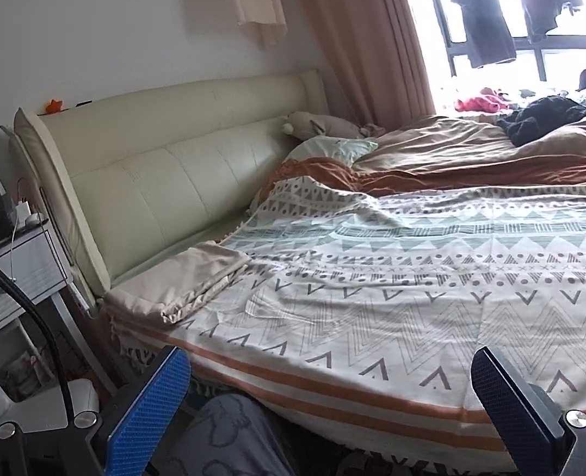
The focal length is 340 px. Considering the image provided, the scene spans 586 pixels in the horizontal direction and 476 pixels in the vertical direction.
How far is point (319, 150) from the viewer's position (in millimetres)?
1534

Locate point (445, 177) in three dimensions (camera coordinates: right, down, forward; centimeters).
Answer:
(59.2, -24.3, 123.5)

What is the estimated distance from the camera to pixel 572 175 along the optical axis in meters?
0.942

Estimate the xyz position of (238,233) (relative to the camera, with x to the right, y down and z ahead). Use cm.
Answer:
(-20.3, -1.9, 125.8)

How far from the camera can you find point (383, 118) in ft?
5.853

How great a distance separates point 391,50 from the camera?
1573mm

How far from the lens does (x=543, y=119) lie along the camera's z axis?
47.57 inches

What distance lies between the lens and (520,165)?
3.485 feet

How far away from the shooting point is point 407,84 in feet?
5.399

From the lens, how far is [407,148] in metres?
1.537

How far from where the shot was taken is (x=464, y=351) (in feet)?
1.371
